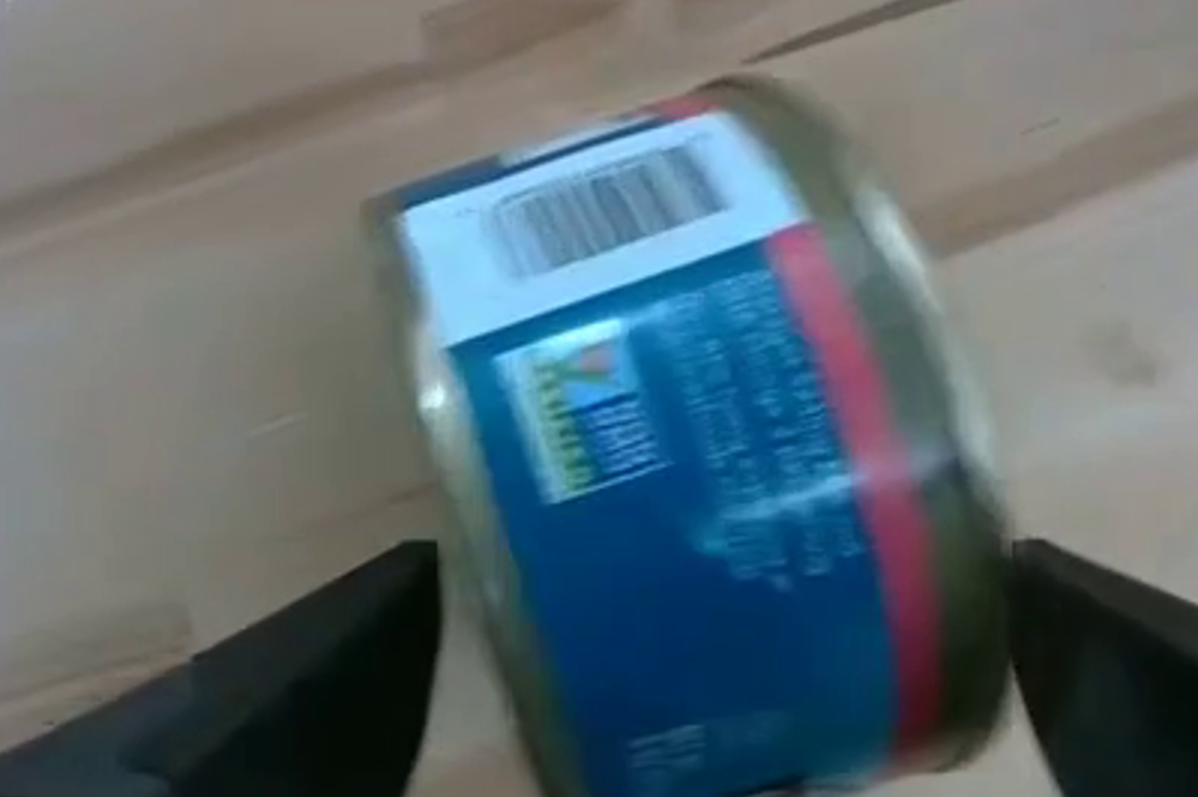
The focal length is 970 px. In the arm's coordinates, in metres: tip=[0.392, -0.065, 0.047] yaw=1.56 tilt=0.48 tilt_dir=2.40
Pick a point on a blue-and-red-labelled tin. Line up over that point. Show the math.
Blue-and-red-labelled tin: at (699, 402)
Spot straight below the gripper: (726, 580)
Gap right in the image ~ -0.014 m
Gap up in the image ~ 0.020 m
Image right, in the arm's axes = (cos(yaw), sin(yaw)) = (cos(1.56), sin(1.56)) = (0.011, 1.000)
Image up, in the arm's axes = (-sin(yaw), cos(yaw)) = (-1.000, 0.011)
Move = gap right * image right + gap up * image up = -0.014 * (0.011, 1.000) + 0.020 * (-1.000, 0.011) = (-0.020, -0.014) m
Goal = tip + move = (0.392, -0.065) + (-0.020, -0.014) = (0.372, -0.079) m
Distance to move = sqrt((-0.020)**2 + (-0.014)**2) = 0.024 m
Lined up before the move (within 0.02 m)? 0.024 >= 0.02, so no
